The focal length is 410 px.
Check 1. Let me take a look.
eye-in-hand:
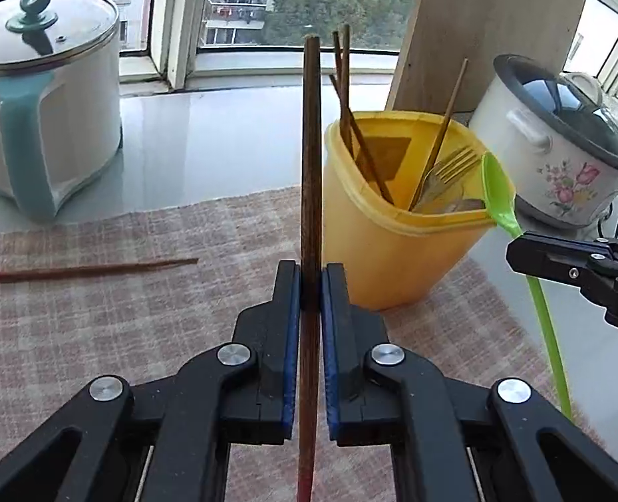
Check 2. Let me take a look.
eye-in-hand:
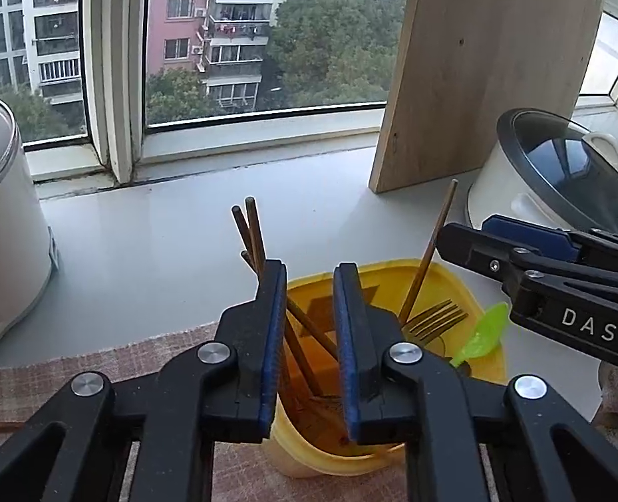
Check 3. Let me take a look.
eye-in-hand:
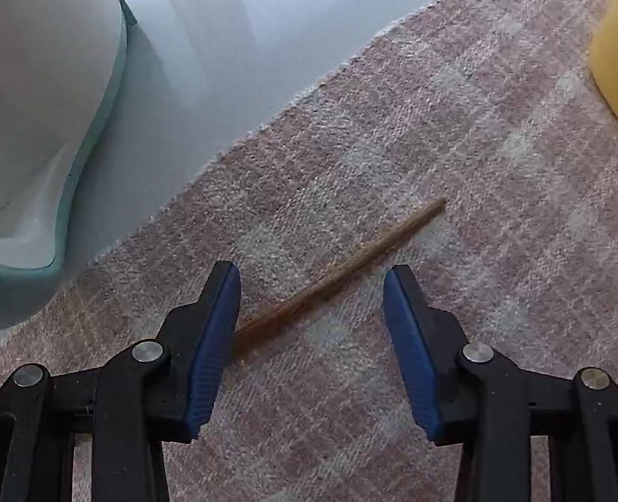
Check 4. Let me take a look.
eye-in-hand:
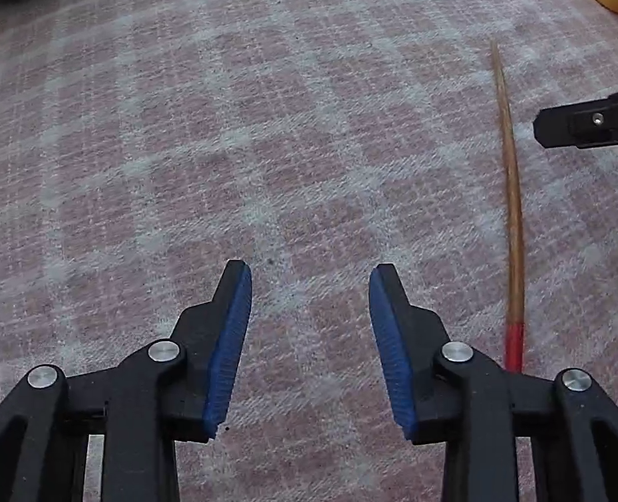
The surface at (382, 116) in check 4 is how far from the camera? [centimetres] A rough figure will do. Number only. 19
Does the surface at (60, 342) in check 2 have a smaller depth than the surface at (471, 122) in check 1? Yes.
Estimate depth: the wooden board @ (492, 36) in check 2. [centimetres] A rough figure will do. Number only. 45
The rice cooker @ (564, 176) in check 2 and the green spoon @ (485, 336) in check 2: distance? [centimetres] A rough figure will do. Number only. 27
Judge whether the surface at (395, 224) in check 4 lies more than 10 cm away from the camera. Yes.
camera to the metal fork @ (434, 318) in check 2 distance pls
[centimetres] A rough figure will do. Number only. 26
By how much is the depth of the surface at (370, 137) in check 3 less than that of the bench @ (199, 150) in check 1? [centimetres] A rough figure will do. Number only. 29
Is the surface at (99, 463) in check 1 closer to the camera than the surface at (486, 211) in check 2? Yes.
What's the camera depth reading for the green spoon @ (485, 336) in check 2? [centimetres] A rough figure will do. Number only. 23
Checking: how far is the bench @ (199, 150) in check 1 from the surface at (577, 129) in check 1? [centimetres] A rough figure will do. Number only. 47
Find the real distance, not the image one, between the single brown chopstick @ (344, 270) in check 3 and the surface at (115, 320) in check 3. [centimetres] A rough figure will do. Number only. 8
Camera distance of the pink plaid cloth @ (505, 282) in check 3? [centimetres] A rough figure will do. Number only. 13
